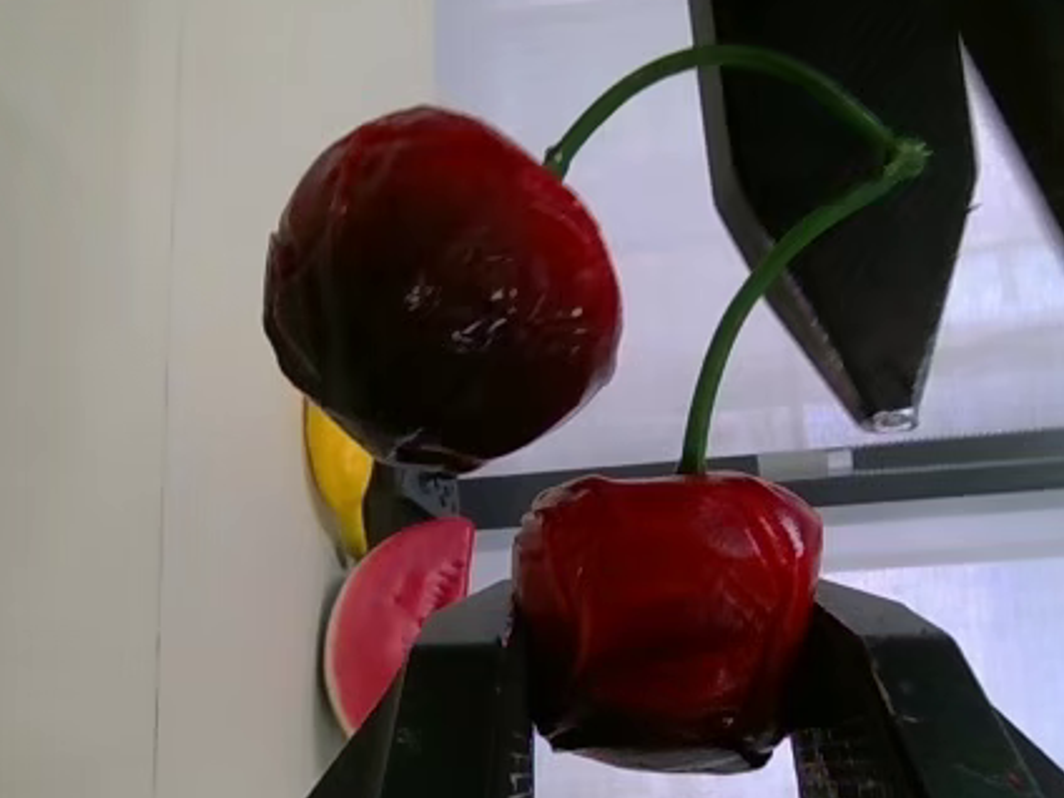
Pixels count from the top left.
Prompt: Does the width of the red cherry near [442, 287] exceed 10 millimeters? Answer yes or no.
Response: Yes.

Prompt: Which object, the red cherry near [442, 287] or the green stem near [849, 111], has more distance to the camera?
Response: green stem

